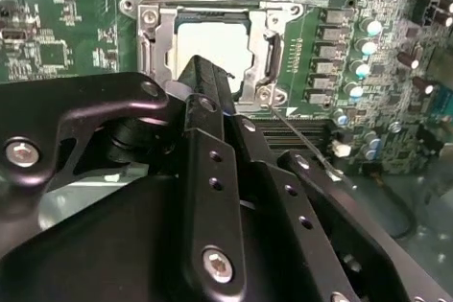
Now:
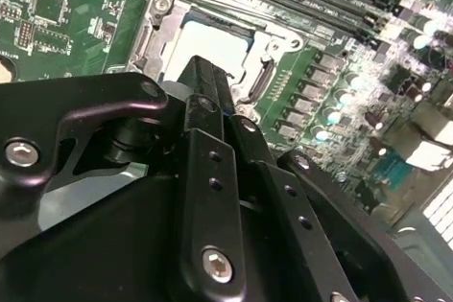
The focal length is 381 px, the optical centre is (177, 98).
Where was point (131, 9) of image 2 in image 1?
[125, 31]
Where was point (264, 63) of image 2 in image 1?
[270, 40]
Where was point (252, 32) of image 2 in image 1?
[246, 13]
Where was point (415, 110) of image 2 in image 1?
[451, 35]
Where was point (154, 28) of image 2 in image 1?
[151, 41]
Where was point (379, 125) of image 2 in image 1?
[415, 63]
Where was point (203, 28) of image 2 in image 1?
[197, 26]
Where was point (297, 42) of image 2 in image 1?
[296, 8]
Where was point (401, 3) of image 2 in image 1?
out of view
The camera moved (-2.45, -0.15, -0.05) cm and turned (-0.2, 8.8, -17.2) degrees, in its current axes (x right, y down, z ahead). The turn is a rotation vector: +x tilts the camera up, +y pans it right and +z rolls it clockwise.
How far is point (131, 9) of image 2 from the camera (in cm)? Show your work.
Match in image 1: (125, 31)
Lens distortion: small
Corrected for the turn = (125, 31) rotated by (0.2, -8.8, 17.2) degrees = (88, 6)
Shift in x = 88 − 131 = -43 px
Pixels from centre = 88 − 177 = -89 px
Depth = (focal length × move right − pixels from centre × move ahead) ÷ shift = (381 × (-2.45) − (-89) × (-0.05)) ÷ (-43) = (-933.45 − 4.45) ÷ (-43) = -937.9 ÷ (-43) = 21.8 cm
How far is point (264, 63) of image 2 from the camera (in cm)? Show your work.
Match in image 1: (270, 40)
Lens distortion: small
Corrected for the turn = (270, 40) rotated by (0.2, -8.8, 17.2) degrees = (223, 61)
Shift in x = 223 − 264 = -41 px
Pixels from centre = 223 − 177 = 46 px
Depth = (focal length × move right − pixels from centre × move ahead) ÷ shift = (381 × (-2.45) − 46 × (-0.05)) ÷ (-41) = (-933.45 − (-2.3)) ÷ (-41) = -931.15 ÷ (-41) = 22.7 cm
